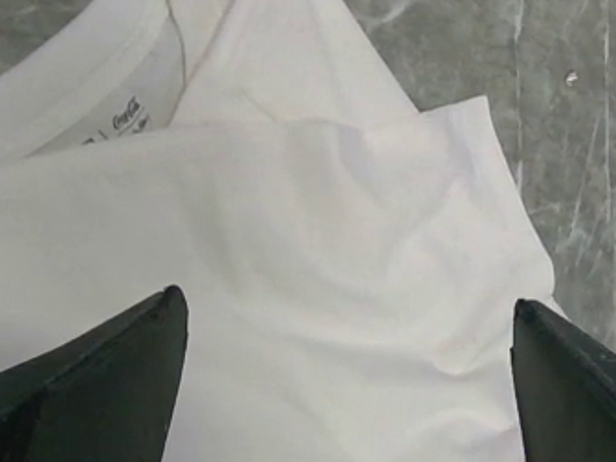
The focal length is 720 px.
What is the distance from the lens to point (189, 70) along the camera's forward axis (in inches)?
12.85

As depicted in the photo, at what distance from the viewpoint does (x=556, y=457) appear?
0.11 metres

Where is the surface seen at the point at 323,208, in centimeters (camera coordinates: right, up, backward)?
(0.8, 1.1, -36.0)

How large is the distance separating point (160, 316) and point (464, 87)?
331 mm

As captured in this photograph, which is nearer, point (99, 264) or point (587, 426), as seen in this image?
point (587, 426)

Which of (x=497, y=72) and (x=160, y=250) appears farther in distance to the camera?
(x=497, y=72)

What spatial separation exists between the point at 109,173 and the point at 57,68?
0.149 ft

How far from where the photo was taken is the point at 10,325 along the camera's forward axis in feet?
0.91

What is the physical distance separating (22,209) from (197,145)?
3.09 inches

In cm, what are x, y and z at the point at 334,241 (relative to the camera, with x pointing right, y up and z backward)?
(1.4, -0.5, -36.2)

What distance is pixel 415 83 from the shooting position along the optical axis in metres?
0.40

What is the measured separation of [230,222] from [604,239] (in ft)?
0.96

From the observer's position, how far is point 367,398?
1.196 feet

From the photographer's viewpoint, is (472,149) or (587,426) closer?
(587,426)

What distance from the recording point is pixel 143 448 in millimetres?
127

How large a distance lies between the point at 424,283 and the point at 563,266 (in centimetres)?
12.9

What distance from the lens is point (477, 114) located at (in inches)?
16.76

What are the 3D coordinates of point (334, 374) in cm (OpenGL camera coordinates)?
(1.4, -7.1, -35.5)

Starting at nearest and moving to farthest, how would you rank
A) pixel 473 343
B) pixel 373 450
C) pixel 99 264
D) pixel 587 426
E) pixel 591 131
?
pixel 587 426
pixel 99 264
pixel 373 450
pixel 473 343
pixel 591 131

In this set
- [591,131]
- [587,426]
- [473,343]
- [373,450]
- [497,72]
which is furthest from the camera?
[591,131]

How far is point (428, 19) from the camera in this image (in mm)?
412

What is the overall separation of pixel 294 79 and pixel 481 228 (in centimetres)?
14.0

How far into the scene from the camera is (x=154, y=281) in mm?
310
